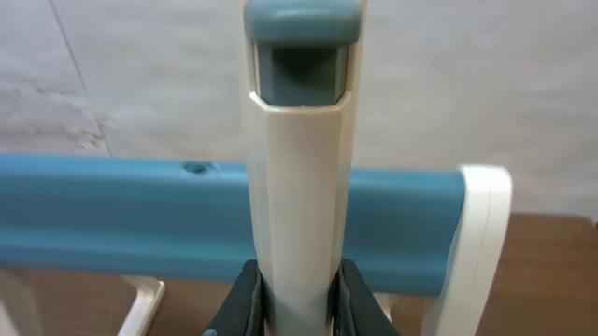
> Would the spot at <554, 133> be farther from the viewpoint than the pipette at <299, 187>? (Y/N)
Y.
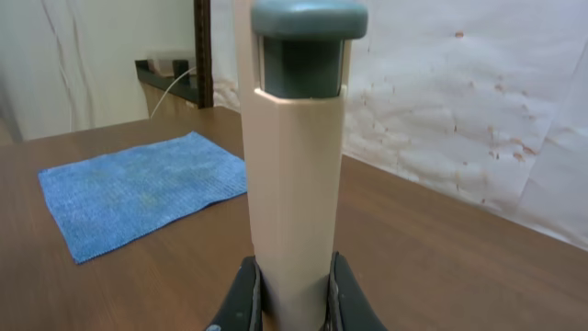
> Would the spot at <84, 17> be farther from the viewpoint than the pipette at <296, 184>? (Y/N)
Y.
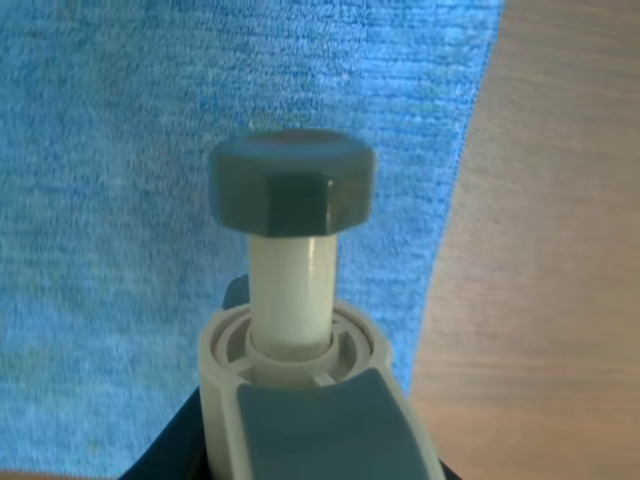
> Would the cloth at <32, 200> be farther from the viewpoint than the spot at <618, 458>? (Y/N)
N.
